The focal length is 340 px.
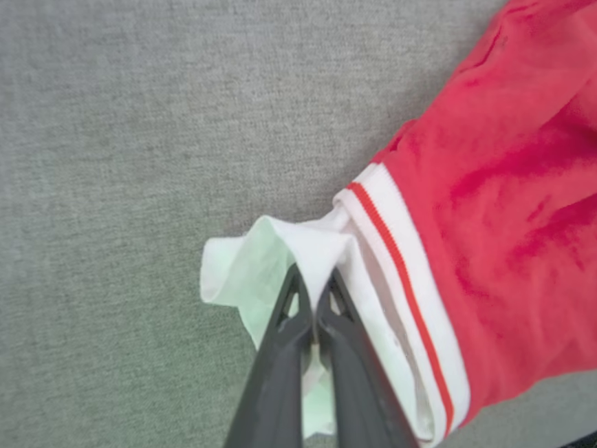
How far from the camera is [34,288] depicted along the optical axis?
0.361 feet

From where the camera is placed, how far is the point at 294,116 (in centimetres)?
11.7

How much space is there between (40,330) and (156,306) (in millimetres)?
37

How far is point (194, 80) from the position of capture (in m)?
0.113

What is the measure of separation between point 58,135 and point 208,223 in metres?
0.054

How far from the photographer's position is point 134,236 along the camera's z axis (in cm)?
11.3

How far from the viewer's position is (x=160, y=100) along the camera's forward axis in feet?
0.367

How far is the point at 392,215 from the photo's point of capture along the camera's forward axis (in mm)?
104

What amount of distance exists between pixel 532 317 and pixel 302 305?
0.093 metres

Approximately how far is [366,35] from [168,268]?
108mm

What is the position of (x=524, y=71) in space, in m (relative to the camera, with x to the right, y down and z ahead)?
(0.082, -0.055, 0.115)

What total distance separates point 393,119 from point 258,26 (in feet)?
0.189

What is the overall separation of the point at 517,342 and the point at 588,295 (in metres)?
0.038

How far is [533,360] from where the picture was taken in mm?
118

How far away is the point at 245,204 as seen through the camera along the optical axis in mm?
117

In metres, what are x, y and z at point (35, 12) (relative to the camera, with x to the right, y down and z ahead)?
(-0.085, -0.068, 0.107)

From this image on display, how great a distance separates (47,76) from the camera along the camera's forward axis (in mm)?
108

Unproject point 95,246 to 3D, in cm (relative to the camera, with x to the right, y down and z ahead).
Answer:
(-6.6, 0.7, 11.2)
